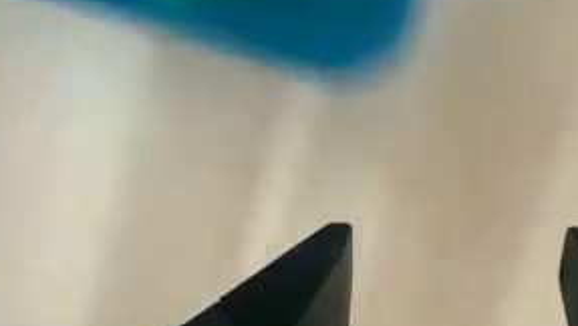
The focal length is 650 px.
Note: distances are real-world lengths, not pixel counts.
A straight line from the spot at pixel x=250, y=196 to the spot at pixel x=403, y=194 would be 2.0 inches long.
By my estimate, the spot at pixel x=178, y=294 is 9.2 inches from the camera.
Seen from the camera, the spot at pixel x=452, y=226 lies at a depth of 8.5 inches.
